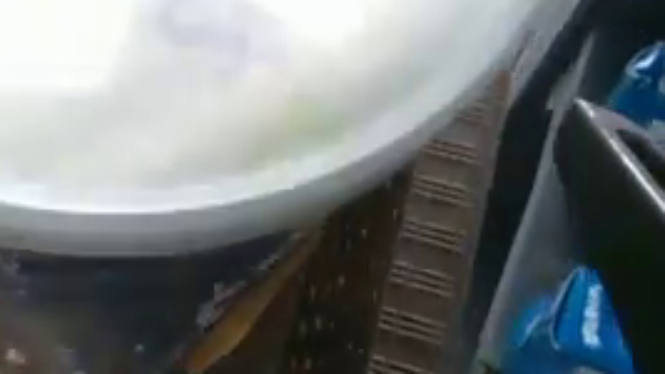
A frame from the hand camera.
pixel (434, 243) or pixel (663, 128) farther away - Pixel (663, 128)
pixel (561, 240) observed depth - 583 millimeters
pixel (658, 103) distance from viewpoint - 543 millimeters
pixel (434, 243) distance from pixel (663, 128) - 395 millimeters
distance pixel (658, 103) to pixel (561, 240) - 106 millimeters
